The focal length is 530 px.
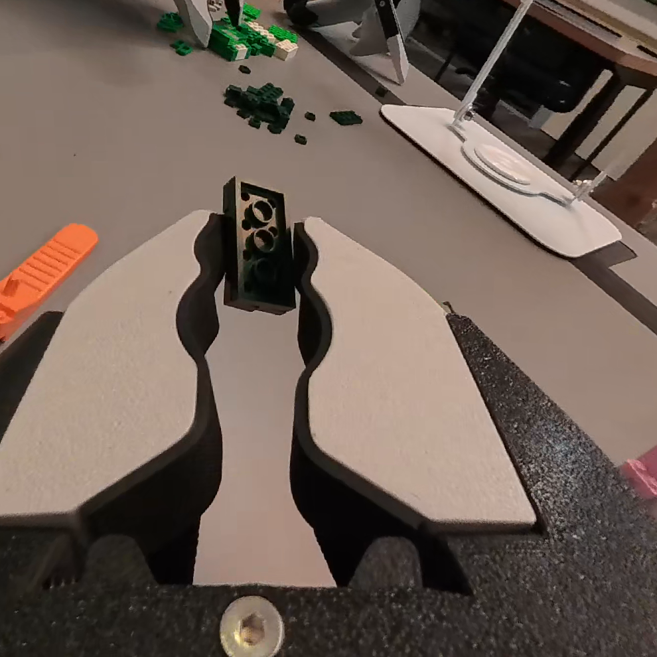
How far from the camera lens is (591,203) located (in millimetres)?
588

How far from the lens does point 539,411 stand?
0.083 metres

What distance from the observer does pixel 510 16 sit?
1690mm

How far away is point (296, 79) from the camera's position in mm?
474

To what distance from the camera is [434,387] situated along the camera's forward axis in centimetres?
8.5

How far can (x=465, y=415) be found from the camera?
0.081m

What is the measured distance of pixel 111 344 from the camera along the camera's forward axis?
0.084 metres

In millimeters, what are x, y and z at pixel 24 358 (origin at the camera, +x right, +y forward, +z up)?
(-48, 80, -4)

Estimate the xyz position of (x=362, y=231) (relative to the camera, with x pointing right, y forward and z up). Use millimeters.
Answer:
(18, 336, 65)

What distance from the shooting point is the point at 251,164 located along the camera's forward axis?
0.330 m

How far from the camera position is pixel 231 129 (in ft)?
1.155
